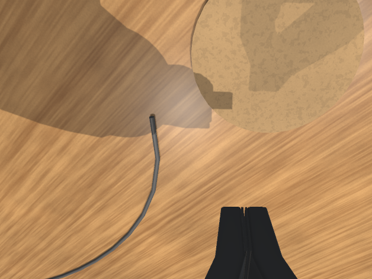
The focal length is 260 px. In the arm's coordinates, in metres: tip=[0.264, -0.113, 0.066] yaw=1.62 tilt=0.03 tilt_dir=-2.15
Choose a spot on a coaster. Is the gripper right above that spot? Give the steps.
Coaster: pixel (276, 59)
Where the gripper would land: (236, 125)
Gap right in the picture: about 0.020 m
Gap up in the picture: about 0.045 m
Picture right, in the arm's axes = (cos(yaw), sin(yaw)) = (cos(1.62), sin(1.62)) = (-0.049, 0.999)
Picture up, in the arm's axes = (-sin(yaw), cos(yaw)) = (-0.999, -0.049)
Move = gap right * picture right + gap up * picture up = 0.020 * (-0.049, 0.999) + 0.045 * (-0.999, -0.049) = (-0.046, 0.018) m
Goal = tip + move = (0.264, -0.113) + (-0.046, 0.018) = (0.218, -0.095) m
Length of the move = sqrt((-0.046)^2 + 0.018^2) = 0.049 m
Lined up (within 0.02 m)? 0.049 >= 0.02, so no
